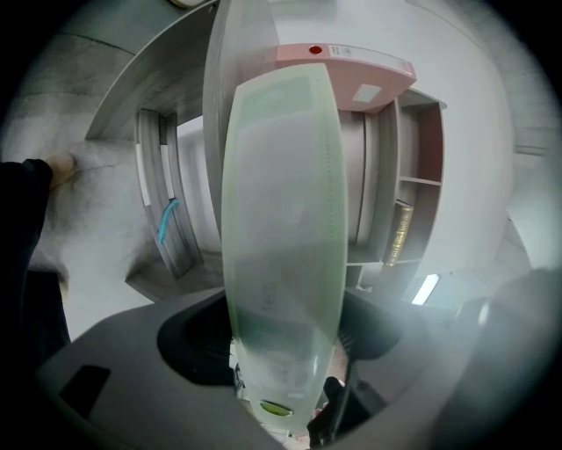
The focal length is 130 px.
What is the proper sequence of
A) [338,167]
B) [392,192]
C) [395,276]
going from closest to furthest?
[338,167] → [392,192] → [395,276]

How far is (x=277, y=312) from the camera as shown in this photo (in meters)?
0.075

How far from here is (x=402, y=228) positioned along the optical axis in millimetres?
329

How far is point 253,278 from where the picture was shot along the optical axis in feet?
0.247

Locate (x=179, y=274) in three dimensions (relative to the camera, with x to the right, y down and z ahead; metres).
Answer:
(-0.414, 0.197, 0.435)

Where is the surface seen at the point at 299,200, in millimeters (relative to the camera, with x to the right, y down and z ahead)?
(9, -13, 70)

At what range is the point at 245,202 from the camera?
7.5 cm

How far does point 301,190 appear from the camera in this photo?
70 mm

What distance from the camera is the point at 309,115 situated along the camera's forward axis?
0.067m

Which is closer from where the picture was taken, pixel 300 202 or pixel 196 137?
pixel 300 202

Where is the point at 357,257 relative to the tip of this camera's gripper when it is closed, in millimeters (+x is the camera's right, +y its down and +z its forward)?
(282, 69, 358)

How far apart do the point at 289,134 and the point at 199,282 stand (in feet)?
1.822

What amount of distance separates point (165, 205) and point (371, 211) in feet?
2.514

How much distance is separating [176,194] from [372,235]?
2.550ft

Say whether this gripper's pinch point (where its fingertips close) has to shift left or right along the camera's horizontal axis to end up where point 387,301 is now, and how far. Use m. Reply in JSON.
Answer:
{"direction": "right", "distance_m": 0.057}

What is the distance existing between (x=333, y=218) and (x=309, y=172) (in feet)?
0.091

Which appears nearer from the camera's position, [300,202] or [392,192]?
[300,202]

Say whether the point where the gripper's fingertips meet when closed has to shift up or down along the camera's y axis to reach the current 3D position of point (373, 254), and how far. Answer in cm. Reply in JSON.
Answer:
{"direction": "down", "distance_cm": 6.2}

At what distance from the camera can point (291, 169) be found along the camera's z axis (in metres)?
0.070

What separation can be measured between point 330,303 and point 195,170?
62.8cm

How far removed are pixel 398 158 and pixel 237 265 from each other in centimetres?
47.8

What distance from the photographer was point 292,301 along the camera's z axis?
0.073 meters

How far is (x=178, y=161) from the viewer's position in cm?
38.6

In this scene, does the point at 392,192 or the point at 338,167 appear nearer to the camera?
the point at 338,167

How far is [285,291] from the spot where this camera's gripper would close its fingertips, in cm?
4.0

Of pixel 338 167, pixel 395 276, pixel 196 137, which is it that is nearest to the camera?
pixel 338 167

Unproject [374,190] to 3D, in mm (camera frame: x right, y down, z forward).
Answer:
(349, -134, 440)
